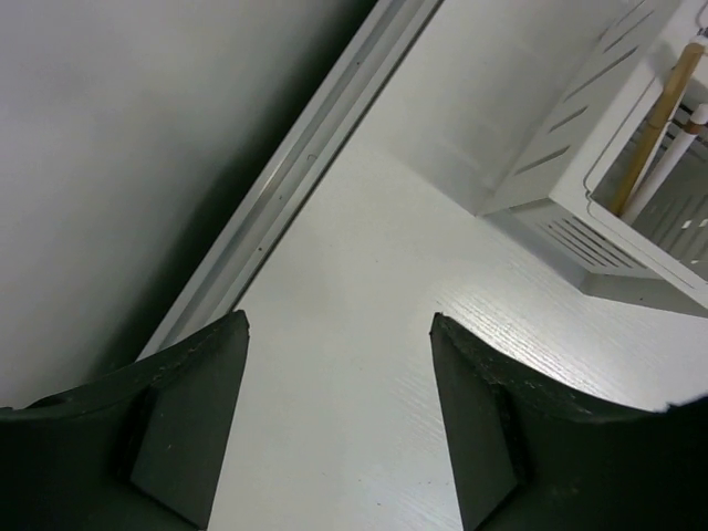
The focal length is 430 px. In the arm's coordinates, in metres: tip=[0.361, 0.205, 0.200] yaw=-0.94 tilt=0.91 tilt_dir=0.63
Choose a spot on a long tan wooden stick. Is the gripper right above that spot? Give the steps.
Long tan wooden stick: pixel (691, 54)
Going straight down, the gripper lands at: (348, 299)
Gap right in the picture ≈ 0.154 m
Gap up in the picture ≈ 0.111 m
Picture right, in the arm's axes = (cos(yaw), sin(yaw)) = (cos(-0.94), sin(-0.94)) = (0.590, -0.808)
Picture up, in the arm's axes = (-sin(yaw), cos(yaw)) = (0.808, 0.590)
Move = gap right · picture right + gap up · picture up = 0.154 · (0.590, -0.808) + 0.111 · (0.808, 0.590) = (0.181, -0.059) m
New position = tip + move = (0.361, 0.205) + (0.181, -0.059) = (0.542, 0.146) m
Distance to move = √(0.181² + (-0.059)²) = 0.190 m
Lined up (within 0.02 m)? 0.190 ≥ 0.02, so no
